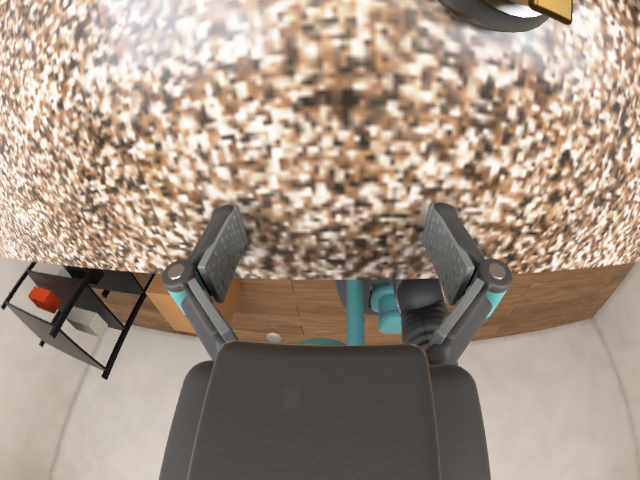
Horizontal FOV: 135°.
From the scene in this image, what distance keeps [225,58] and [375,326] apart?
193.0cm

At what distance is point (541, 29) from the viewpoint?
0.060m

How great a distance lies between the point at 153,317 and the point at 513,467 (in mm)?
3215

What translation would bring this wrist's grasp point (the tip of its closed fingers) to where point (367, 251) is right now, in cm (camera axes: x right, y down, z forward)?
(1.8, 1.6, 1.1)

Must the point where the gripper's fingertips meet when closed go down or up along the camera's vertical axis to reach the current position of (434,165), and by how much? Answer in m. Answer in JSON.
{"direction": "up", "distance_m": 0.023}

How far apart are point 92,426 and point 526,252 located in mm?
3007

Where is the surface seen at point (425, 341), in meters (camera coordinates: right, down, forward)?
(0.197, 0.189, 0.455)

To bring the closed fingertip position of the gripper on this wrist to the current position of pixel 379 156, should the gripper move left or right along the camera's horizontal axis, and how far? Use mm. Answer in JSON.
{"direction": "right", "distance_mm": 18}

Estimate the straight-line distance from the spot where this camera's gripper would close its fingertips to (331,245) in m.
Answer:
0.016

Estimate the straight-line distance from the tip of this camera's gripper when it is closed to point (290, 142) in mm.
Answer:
46

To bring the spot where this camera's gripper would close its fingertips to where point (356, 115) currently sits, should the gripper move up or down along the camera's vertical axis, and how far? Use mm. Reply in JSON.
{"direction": "up", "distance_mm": 40}

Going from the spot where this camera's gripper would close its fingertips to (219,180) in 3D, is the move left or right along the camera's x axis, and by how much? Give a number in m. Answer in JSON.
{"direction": "left", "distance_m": 0.057}

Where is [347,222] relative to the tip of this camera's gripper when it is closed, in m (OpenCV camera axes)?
(0.006, 0.001, -0.001)

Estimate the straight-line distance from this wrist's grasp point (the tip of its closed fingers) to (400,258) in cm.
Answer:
4.5

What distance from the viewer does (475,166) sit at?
0.355 feet

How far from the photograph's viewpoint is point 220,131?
0.107 meters

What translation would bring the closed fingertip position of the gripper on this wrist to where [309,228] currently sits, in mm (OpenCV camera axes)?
(-13, 4, 3)

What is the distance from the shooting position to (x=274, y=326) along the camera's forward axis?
1.921 metres

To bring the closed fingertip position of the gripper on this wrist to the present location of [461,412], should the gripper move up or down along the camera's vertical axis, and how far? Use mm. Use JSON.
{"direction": "down", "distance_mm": 45}

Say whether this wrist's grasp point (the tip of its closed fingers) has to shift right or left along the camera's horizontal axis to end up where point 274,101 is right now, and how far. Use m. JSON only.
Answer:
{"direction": "left", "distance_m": 0.026}
